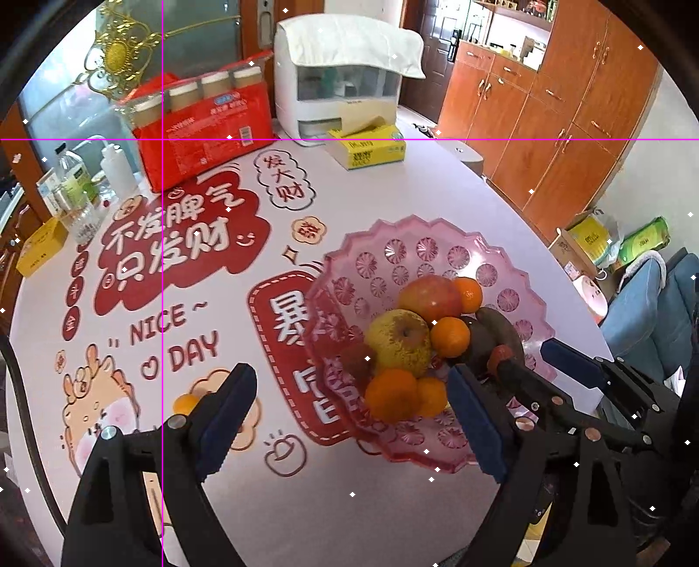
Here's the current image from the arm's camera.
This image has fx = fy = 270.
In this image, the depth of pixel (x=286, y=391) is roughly 26.5 centimeters.
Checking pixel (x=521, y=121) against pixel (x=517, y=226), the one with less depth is pixel (x=517, y=226).
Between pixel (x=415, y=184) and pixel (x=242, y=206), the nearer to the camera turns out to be pixel (x=242, y=206).
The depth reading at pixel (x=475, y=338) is 25.5 centimeters.
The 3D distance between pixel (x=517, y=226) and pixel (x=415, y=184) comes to 21.8 centimeters.
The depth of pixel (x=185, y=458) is 5.6 centimeters.
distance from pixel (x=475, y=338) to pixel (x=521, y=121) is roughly 182.2 centimeters
